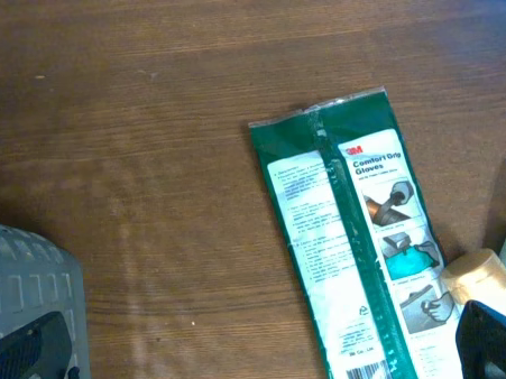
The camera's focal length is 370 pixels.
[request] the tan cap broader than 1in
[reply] Yep
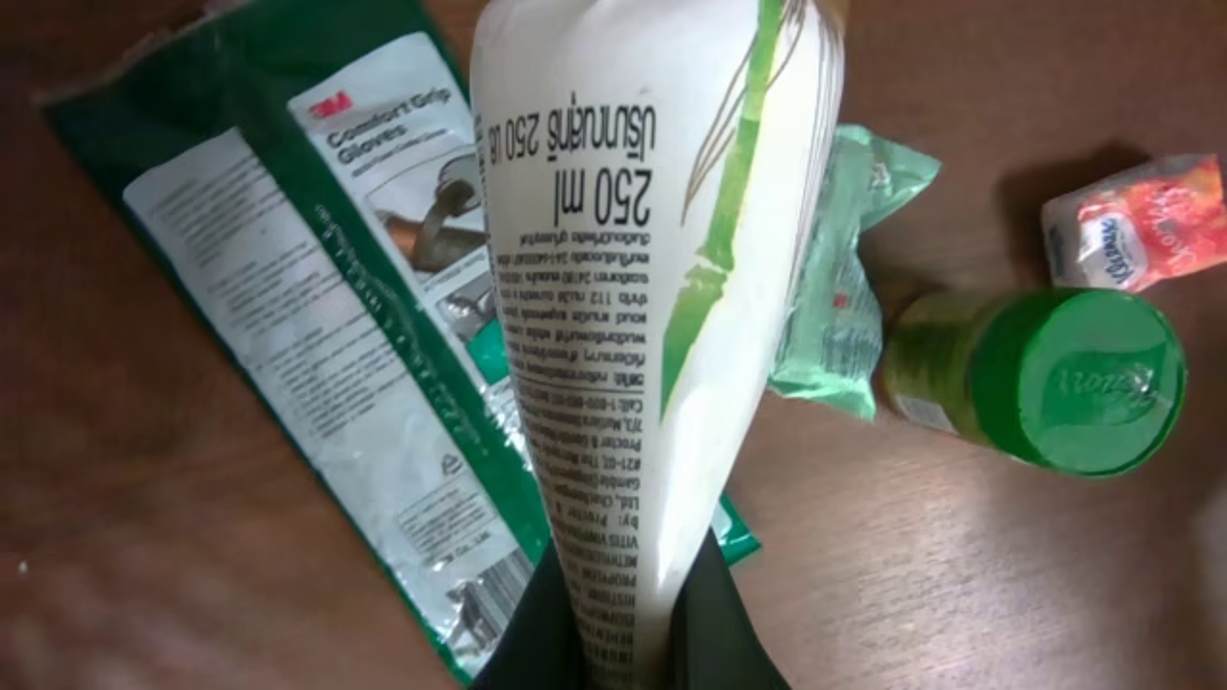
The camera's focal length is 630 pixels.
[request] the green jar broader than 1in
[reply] Yep
